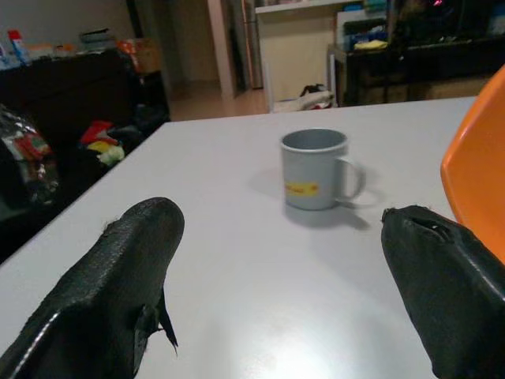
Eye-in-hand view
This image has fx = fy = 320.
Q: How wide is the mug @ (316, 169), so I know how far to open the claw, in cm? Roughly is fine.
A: 8 centimeters
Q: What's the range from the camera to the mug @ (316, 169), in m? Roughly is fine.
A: 0.35 meters
